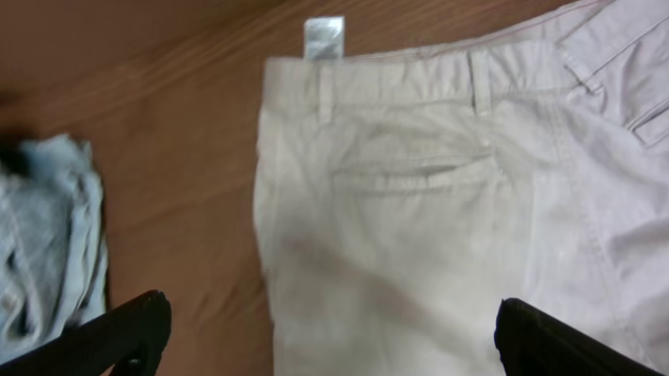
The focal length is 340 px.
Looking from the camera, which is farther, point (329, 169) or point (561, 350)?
point (329, 169)

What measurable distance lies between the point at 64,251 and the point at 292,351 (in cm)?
22.8

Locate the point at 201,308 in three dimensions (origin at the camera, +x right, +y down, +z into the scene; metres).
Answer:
(-0.130, 0.117, 0.332)

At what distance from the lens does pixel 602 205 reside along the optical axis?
293mm

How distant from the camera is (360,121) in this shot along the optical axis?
324 mm

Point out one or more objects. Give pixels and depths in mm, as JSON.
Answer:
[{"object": "small white label", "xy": [325, 38], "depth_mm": 334}, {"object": "back welt pocket", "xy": [412, 172], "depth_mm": 315}, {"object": "shorts", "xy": [419, 231], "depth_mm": 311}]

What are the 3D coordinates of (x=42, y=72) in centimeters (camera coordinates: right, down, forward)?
(-28.1, -11.1, 32.7)

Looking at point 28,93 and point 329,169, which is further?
point 28,93

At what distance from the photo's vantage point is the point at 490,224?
30.4 centimetres

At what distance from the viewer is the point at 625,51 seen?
0.298 meters

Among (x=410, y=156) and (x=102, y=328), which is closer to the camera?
(x=102, y=328)

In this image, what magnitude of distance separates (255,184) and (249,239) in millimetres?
53

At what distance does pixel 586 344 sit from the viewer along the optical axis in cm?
6.6

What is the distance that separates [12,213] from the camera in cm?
29.4

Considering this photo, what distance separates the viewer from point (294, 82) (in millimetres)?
335

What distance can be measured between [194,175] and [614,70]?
0.401 meters

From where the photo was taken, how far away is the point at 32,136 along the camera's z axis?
0.368 m

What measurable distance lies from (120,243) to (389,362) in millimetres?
289
